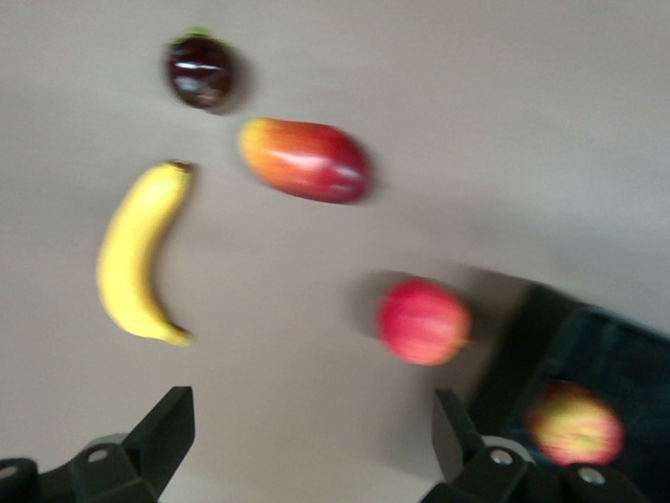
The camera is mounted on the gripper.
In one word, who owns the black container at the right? Unknown
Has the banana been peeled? No, it's unpeeled.
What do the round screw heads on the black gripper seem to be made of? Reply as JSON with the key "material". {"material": "metal"}
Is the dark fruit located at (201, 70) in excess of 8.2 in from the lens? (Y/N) Y
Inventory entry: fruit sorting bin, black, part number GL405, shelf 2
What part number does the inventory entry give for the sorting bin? The part number for the sorting bin is GL405.
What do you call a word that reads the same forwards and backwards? A palindrome
